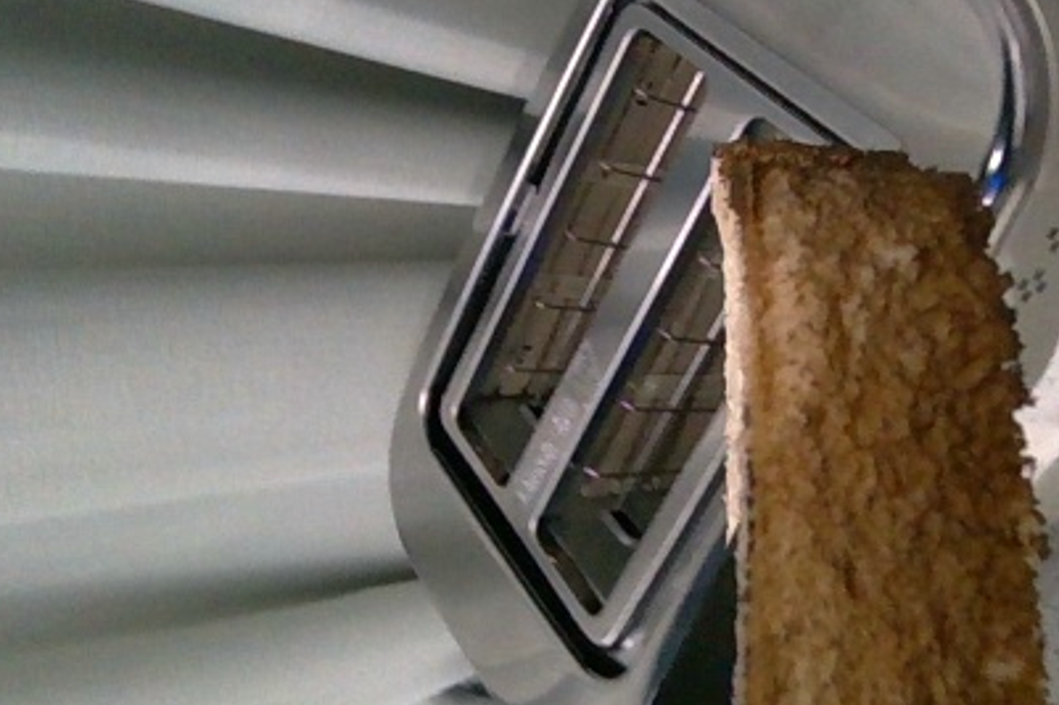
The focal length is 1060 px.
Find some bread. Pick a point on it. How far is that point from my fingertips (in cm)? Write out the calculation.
Where the fingertips would meet: pixel (767, 531), depth: about 10.0 cm
Bread: pixel (891, 685), depth: about 6.1 cm
Forward = object depth - fingertip depth = 6.1 - 10.0 = -3.9 cm
Right of the fingertips: about 0.4 cm
Down from the fingertips: about 0.0 cm
Distance = sqrt(forward^2 + right^2 + down^2) = sqrt((-3.9)^2 + 0.4^2 + 0.0^2) = 3.9 cm
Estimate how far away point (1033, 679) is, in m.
0.062
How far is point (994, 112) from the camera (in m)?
0.217
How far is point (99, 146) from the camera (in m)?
0.307
